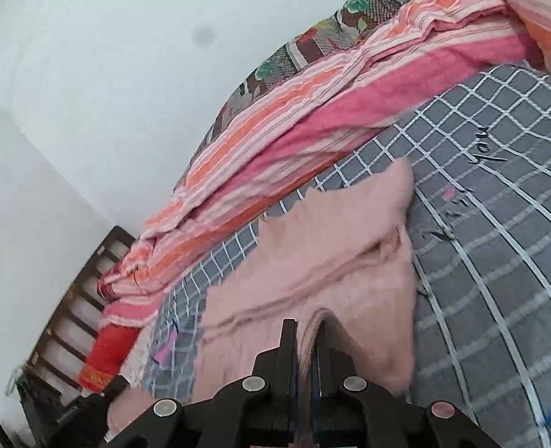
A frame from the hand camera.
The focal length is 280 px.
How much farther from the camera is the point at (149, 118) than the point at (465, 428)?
By about 89.9 cm.
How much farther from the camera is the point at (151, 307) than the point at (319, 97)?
By about 45.7 cm.
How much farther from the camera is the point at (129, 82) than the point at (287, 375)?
By about 78.2 cm.
